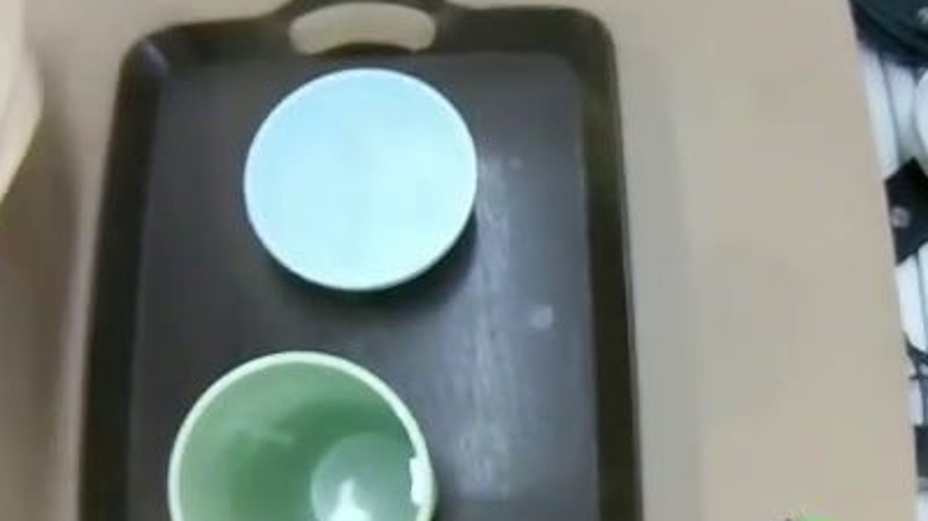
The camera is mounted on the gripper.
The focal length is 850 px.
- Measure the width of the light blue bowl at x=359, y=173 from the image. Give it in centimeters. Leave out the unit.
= 11.5
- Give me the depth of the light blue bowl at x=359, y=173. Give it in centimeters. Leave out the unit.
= 40.6
